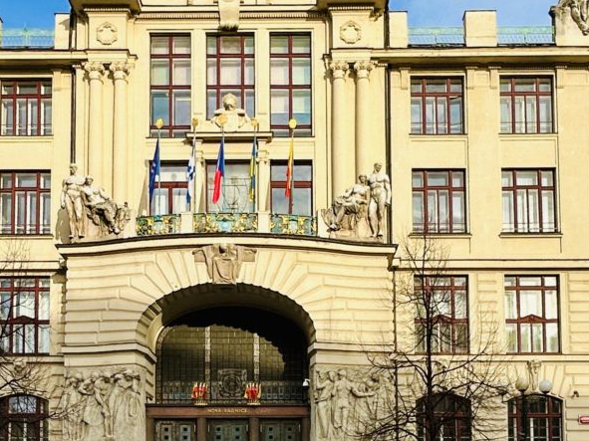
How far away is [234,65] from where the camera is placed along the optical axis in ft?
166

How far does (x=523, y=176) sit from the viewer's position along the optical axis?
5110 centimetres

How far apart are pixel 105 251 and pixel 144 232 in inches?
60.9

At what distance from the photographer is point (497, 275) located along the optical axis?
50.2m

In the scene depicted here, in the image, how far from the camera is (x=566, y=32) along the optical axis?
169 ft

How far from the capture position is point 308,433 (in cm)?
4797

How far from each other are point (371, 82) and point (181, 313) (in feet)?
35.4

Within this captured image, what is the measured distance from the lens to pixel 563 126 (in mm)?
51048

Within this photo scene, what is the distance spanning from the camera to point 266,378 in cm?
4894

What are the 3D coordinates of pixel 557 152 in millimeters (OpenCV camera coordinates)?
(9546, -2463, 50982)

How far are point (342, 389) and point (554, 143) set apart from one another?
12914 mm

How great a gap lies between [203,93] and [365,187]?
7603 mm

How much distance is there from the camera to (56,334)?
1934 inches

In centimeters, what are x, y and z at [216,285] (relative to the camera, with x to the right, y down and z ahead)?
(-253, 211, 4526)

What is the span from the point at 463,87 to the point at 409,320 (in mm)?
8943

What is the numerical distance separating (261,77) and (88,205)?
8.44m

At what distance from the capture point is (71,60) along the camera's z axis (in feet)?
165

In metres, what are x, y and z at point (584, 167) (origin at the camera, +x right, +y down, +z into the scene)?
(10.48, -1.91, 50.80)
